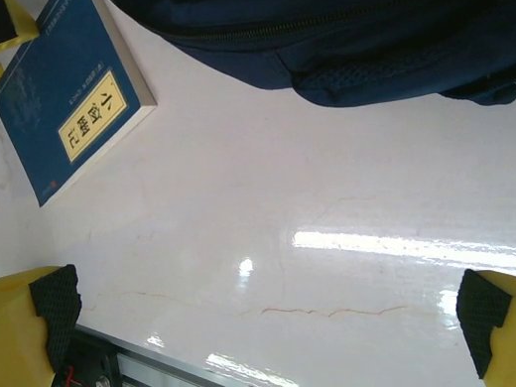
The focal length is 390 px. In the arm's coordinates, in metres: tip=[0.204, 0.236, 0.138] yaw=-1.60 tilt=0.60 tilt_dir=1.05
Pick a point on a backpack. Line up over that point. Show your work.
Backpack: at (345, 7)
Going straight down, the gripper lands at: (392, 175)
Gap right in the picture ≈ -0.009 m
Gap up in the picture ≈ 0.076 m
Picture right, in the arm's axes = (cos(yaw), sin(yaw)) = (cos(-1.60), sin(-1.60)) = (-0.029, -1.000)
Picture up, in the arm's axes = (-sin(yaw), cos(yaw)) = (1.000, -0.029)
Move = gap right * picture right + gap up * picture up = -0.009 * (-0.029, -1.000) + 0.076 * (1.000, -0.029) = (0.076, 0.007) m
Target = tip + move = (0.204, 0.236) + (0.076, 0.007) = (0.280, 0.243) m
Length of the move = sqrt(0.076^2 + 0.007^2) = 0.076 m
Lined up before the move (within 0.02 m)? 0.076 >= 0.02, so no
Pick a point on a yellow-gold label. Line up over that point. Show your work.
Yellow-gold label: at (100, 108)
Going straight down, the gripper lands at: (392, 175)
Gap right in the picture ≈ -0.216 m
Gap up in the picture ≈ 0.025 m
Picture right, in the arm's axes = (cos(yaw), sin(yaw)) = (cos(-1.60), sin(-1.60)) = (-0.029, -1.000)
Picture up, in the arm's axes = (-sin(yaw), cos(yaw)) = (1.000, -0.029)
Move = gap right * picture right + gap up * picture up = -0.216 * (-0.029, -1.000) + 0.025 * (1.000, -0.029) = (0.031, 0.215) m
Target = tip + move = (0.204, 0.236) + (0.031, 0.215) = (0.235, 0.451) m
Length of the move = sqrt(0.031^2 + 0.215^2) = 0.217 m
Lined up before the move (within 0.02 m)? 0.217 >= 0.02, so no
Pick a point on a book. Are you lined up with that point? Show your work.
Book: at (71, 93)
Going straight down, the gripper lands at: (392, 175)
Gap right in the picture ≈ -0.253 m
Gap up in the picture ≈ 0.035 m
Picture right, in the arm's axes = (cos(yaw), sin(yaw)) = (cos(-1.60), sin(-1.60)) = (-0.029, -1.000)
Picture up, in the arm's axes = (-sin(yaw), cos(yaw)) = (1.000, -0.029)
Move = gap right * picture right + gap up * picture up = -0.253 * (-0.029, -1.000) + 0.035 * (1.000, -0.029) = (0.042, 0.252) m
Target = tip + move = (0.204, 0.236) + (0.042, 0.252) = (0.246, 0.488) m
Length of the move = sqrt(0.042^2 + 0.252^2) = 0.255 m
Lined up (within 0.02 m)? 0.255 >= 0.02, so no
